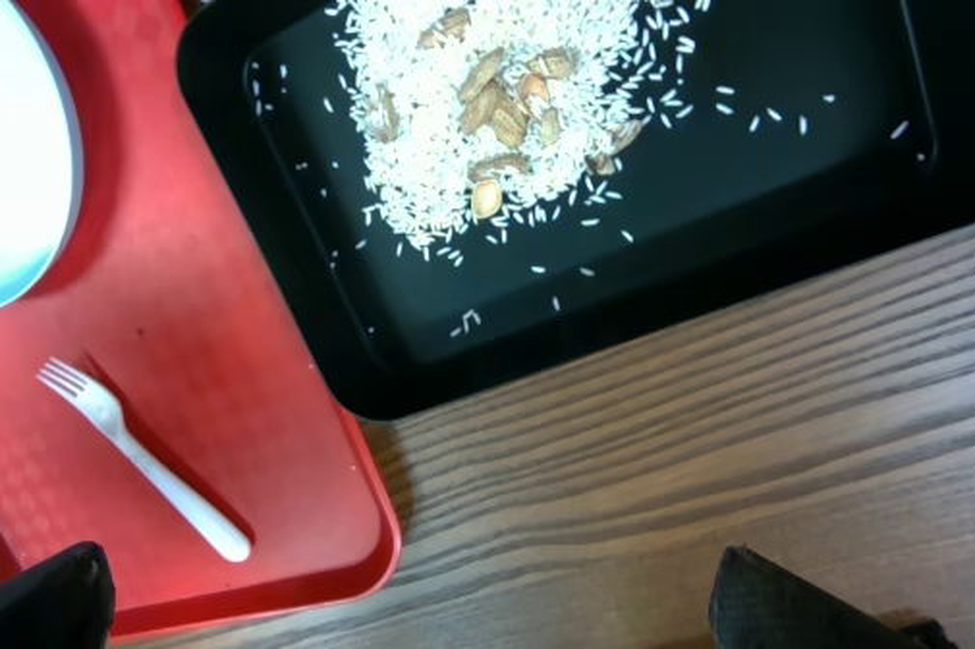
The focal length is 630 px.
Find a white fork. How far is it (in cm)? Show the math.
Location: (76, 387)
Edges: (49, 361), (248, 553)
Apparent size = √((248 − 49)² + (553 − 361)²) = 277 px
True size ≈ 16.0 cm
Distance = focal length × true size / apparent size = 630 × 16.0 / 277 = 36.4 cm
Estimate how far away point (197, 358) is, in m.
0.339
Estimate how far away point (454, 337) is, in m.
0.302
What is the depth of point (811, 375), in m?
0.273
